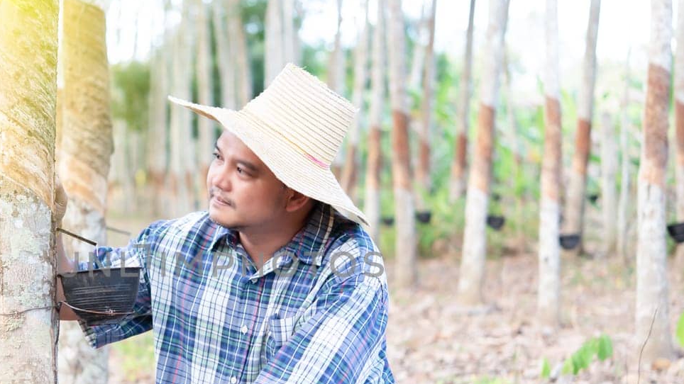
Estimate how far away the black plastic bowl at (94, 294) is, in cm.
245.1
